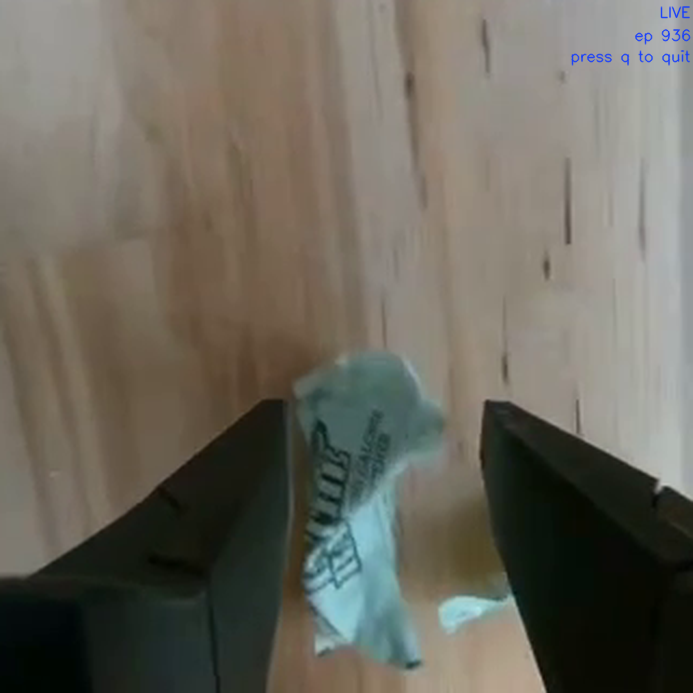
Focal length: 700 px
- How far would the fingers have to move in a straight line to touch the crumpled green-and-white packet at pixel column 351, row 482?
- 1.5 centimetres
